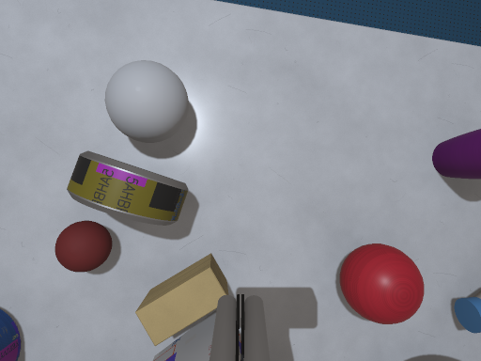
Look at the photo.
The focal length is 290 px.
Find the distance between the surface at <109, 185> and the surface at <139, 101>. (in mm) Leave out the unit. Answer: 66
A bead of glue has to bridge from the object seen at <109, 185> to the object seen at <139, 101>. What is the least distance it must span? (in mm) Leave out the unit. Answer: 21
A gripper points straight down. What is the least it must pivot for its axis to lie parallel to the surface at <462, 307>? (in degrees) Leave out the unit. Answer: 0
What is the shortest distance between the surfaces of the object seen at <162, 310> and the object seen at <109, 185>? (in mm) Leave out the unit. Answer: 43
